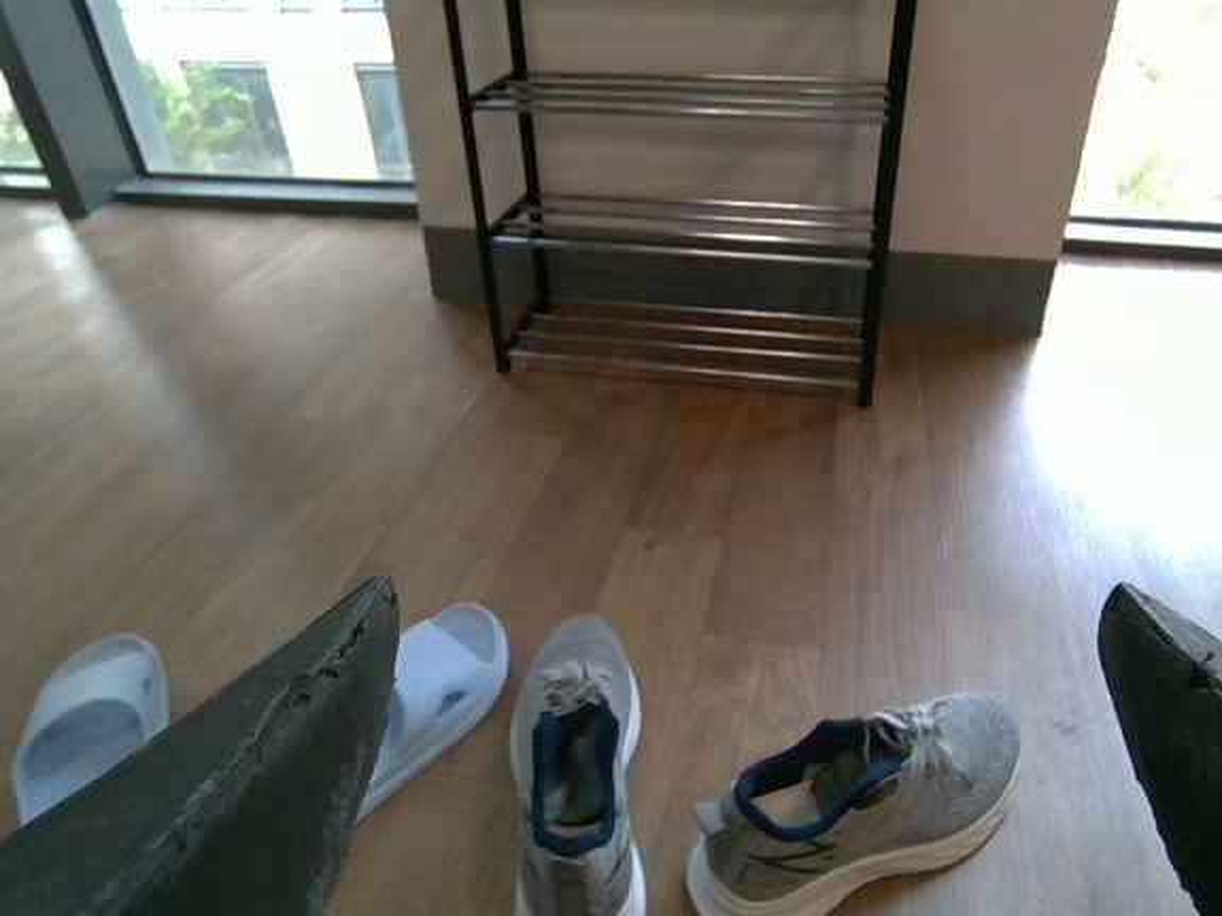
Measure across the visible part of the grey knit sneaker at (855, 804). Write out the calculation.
Actual span ≈ 25.7 cm
Opposite edges: (687, 870), (1018, 741)
Apparent span = √((1018 − 687)² + (870 − 741)²) = 355 px
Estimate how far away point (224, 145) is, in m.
1.907
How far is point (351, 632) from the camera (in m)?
0.086
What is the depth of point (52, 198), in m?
1.871
